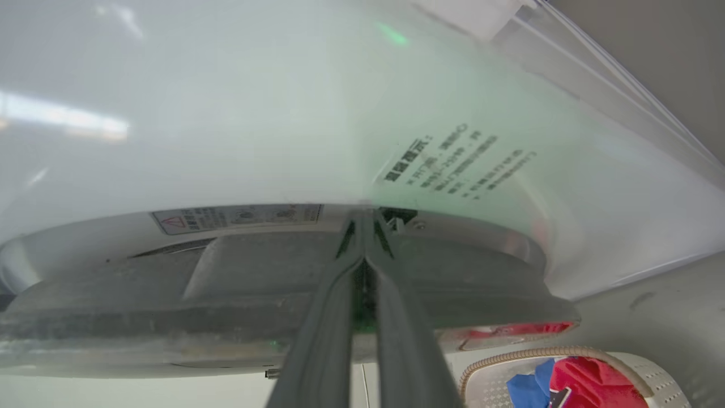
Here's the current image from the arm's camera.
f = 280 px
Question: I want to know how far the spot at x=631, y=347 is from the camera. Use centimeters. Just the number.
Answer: 40.4

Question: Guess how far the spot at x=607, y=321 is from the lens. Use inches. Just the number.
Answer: 17.2

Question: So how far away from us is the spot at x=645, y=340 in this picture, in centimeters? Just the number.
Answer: 39.1

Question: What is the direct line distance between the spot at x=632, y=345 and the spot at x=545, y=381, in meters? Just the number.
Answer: 0.141

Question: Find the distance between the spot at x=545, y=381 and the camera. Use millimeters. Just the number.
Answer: 424

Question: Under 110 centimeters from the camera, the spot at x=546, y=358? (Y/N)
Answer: Y

